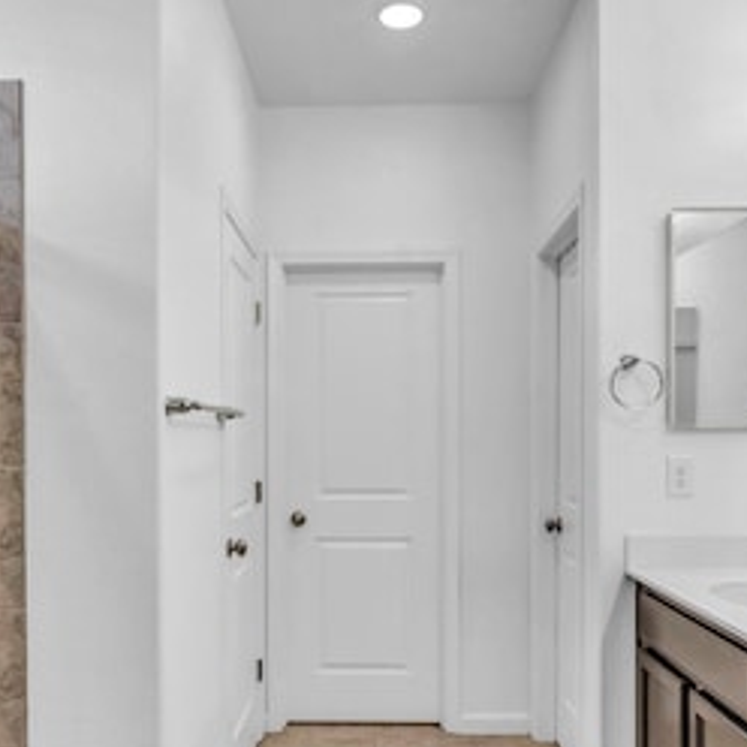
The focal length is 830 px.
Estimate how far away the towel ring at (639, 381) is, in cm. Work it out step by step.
Opposite edges: (606, 381), (665, 381)
Real size ≈ 17.8 cm
Size in pixels = 665 - 606 = 59 px
Depth = focal length · real size / size in pixels = 830 · 17.8 / 59 = 250.4 cm
